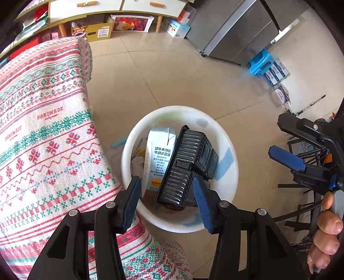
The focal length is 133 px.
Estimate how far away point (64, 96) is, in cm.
13.4
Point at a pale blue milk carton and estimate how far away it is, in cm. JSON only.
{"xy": [160, 159], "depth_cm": 16.1}
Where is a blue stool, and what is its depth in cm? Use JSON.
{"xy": [258, 63], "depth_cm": 125.3}
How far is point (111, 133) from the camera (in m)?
0.463
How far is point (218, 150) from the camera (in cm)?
21.6
